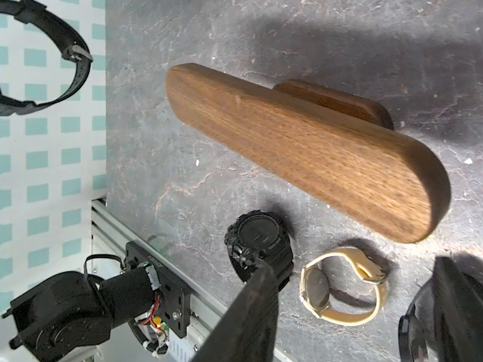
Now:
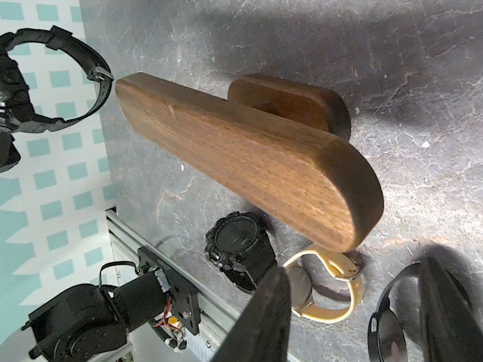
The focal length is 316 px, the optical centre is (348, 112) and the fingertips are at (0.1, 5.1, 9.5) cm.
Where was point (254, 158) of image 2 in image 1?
[330, 151]
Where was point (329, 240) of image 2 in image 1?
[397, 231]
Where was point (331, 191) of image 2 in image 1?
[414, 184]
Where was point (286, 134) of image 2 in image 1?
[367, 131]
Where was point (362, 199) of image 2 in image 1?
[440, 194]
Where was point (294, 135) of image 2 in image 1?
[374, 133]
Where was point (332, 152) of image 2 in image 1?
[415, 150]
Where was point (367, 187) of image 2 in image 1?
[443, 184]
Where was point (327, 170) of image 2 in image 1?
[413, 165]
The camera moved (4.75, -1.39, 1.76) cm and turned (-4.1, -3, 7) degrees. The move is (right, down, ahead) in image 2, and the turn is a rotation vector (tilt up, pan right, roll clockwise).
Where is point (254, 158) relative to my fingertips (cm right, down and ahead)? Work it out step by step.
Same point in image 1: (330, 151)
Lens distortion: small
With the camera's turn undone = (330, 151) rotated by (4.1, 3, -7) degrees = (350, 129)
Shift in x = 350 − 254 = 96 px
Pixels from centre = 350 − 348 = 2 px
Depth = (focal length × move right − pixels from centre × move ahead) ÷ shift = (316 × 4.75 − 2 × 1.76) ÷ 96 = (1501 − 3.52) ÷ 96 = 1497.48 ÷ 96 = 15.6 cm
Right of the camera ≈ -4.6 cm
Down from the camera ≈ 2.1 cm
From the fingertips = (right, down, depth) − fingertips = (-4.6, 2.1, 15.6) − (0.1, 5.1, 9.5) = (-4.7, -3.0, 6.1) cm
Is that point where the fingertips would close? no
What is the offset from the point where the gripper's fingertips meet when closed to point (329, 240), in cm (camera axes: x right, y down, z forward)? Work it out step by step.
Same point in image 1: (397, 231)
Lens distortion: small
With the camera's turn undone = (397, 231) rotated by (4.1, 3, -7) degrees = (425, 199)
Shift in x = 425 − 329 = 96 px
Pixels from centre = 425 − 348 = 77 px
Depth = (focal length × move right − pixels from centre × move ahead) ÷ shift = (316 × 4.75 − 77 × 1.76) ÷ 96 = (1501 − 135.52) ÷ 96 = 1365.48 ÷ 96 = 14.2 cm
Right of the camera ≈ -0.8 cm
Down from the camera ≈ 5.4 cm
From the fingertips = (right, down, depth) − fingertips = (-0.8, 5.4, 14.2) − (0.1, 5.1, 9.5) = (-0.9, 0.3, 4.7) cm
Is that point where the fingertips would close? no
